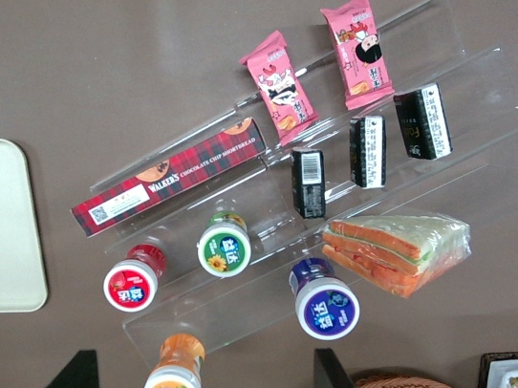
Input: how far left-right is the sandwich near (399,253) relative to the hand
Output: 5.7 in right.
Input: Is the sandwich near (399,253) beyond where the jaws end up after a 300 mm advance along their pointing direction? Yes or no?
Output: No.
